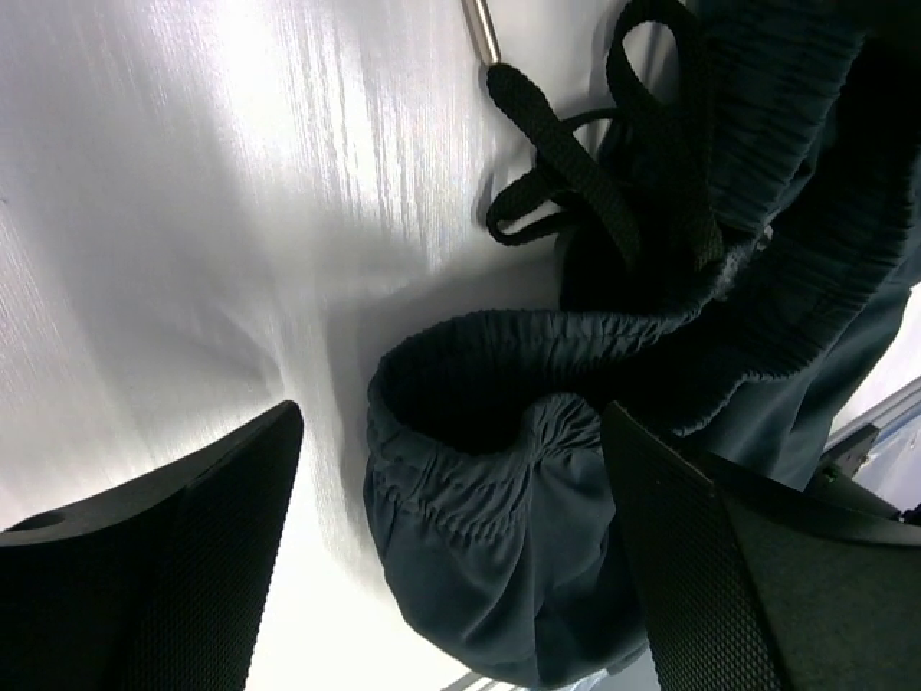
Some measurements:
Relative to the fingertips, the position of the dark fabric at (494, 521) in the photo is lower.
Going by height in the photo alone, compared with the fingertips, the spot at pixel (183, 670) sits lower.
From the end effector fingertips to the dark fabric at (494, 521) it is 34mm.
